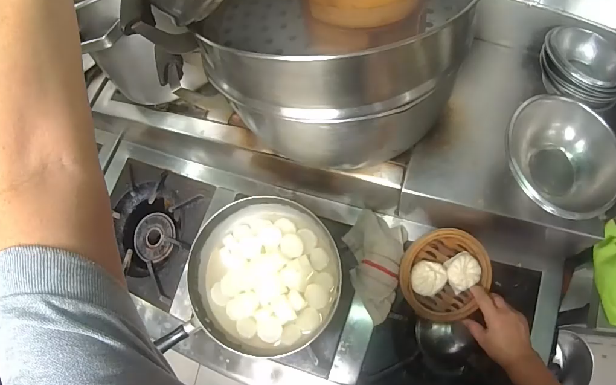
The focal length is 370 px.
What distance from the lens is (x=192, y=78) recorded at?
0.726 metres

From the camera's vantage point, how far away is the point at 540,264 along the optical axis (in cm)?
63.4

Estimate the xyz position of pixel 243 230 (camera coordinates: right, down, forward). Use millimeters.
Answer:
(-127, 74, 719)

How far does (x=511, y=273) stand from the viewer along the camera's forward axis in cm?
67.1

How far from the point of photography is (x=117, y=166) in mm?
915

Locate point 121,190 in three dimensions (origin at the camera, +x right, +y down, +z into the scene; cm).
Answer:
(-48.9, 0.1, 88.5)

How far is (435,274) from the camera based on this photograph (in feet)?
1.967

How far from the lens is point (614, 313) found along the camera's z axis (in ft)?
1.433

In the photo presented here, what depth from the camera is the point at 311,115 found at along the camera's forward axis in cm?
53.8

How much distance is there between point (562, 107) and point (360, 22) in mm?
353

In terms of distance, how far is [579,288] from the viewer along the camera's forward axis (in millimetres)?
818

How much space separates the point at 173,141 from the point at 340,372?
648 mm

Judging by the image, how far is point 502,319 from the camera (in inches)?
19.98

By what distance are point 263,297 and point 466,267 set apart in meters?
0.368

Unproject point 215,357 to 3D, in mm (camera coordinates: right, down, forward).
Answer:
(-197, 332, 688)
